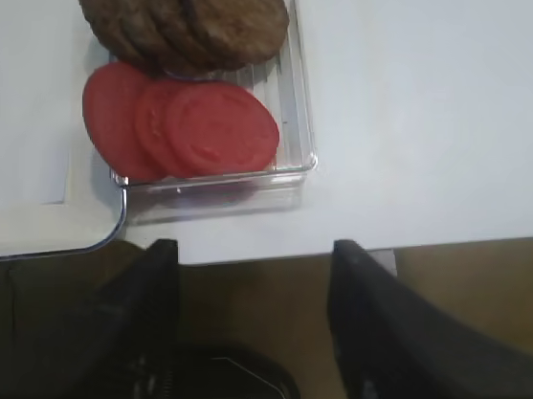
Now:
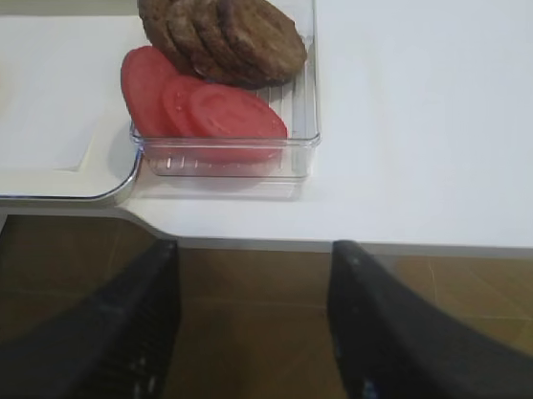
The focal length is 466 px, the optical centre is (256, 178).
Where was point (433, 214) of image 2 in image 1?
[436, 208]
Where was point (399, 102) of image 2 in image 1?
[397, 67]
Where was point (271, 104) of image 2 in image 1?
[255, 89]
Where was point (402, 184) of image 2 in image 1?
[404, 175]
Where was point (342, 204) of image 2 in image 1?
[343, 207]
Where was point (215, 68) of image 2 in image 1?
[187, 66]
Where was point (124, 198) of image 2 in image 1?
[120, 232]
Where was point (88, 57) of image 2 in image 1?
[37, 46]
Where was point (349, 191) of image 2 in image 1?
[350, 191]
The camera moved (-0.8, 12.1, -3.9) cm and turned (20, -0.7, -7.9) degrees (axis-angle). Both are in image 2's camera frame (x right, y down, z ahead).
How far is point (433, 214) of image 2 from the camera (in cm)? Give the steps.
Match in image 1: (436, 208)
Lens distortion: small
Corrected for the turn = (436, 208) rotated by (-20, 0.7, 7.9) degrees = (443, 411)
Shift in y = 411 - 214 = 197 px
Pixels from centre = 411 - 178 = 233 px
Depth = (focal length · move down - pixels from centre · move ahead) / shift = (466 · 12.1 - 233 · (-3.9)) / 197 = (5638.6 - (-908.7)) / 197 = 6547.3 / 197 = 33.2 cm
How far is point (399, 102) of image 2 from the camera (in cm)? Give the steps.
Match in image 1: (397, 67)
Lens distortion: small
Corrected for the turn = (397, 67) rotated by (-20, 0.7, 7.9) degrees = (404, 252)
Shift in y = 252 - 102 = 150 px
Pixels from centre = 252 - 178 = 74 px
Depth = (focal length · move down - pixels from centre · move ahead) / shift = (466 · 12.1 - 74 · (-3.9)) / 150 = (5638.6 - (-288.6)) / 150 = 5927.2 / 150 = 39.5 cm
